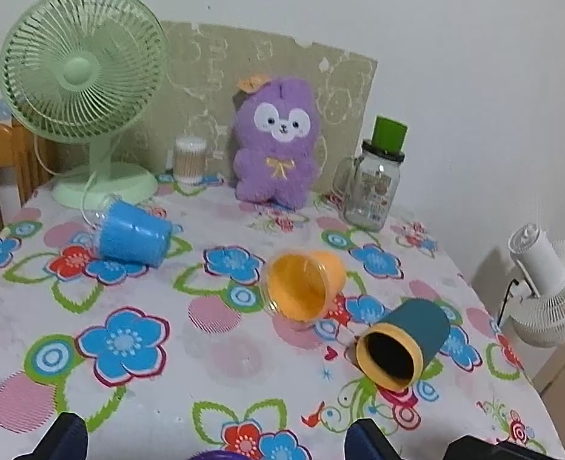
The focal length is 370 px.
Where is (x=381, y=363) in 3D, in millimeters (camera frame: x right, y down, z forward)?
(102, 126, 345)

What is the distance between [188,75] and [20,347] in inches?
20.03

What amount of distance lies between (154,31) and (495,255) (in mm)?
911

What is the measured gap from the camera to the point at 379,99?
2.203 feet

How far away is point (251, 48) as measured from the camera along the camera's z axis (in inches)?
23.42

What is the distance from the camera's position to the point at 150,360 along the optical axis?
0.288m

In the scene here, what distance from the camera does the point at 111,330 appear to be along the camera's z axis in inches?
12.03

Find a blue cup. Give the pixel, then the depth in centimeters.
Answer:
[131,240], 37.5 centimeters

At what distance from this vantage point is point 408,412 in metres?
0.299

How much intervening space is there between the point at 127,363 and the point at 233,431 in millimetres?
109

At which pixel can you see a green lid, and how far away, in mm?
(388, 135), 560 mm

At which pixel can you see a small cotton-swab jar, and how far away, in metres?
(190, 159), 0.621 metres

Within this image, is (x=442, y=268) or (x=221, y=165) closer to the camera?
(x=442, y=268)

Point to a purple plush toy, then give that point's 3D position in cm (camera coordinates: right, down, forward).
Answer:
[274, 142], at (-0.8, -13.8, 58.2)

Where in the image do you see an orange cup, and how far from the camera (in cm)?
[304,285], 38.6 cm

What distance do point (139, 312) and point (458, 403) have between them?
0.338 meters

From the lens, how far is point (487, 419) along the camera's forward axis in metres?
0.312

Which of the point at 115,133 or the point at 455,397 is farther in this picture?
the point at 115,133

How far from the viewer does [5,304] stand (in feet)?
0.976

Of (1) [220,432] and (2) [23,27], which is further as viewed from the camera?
(2) [23,27]

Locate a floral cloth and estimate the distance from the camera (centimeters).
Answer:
[125,343], 29.7 centimeters

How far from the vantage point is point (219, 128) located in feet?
2.142

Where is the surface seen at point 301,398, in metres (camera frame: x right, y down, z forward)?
(0.019, 0.139, 0.290)
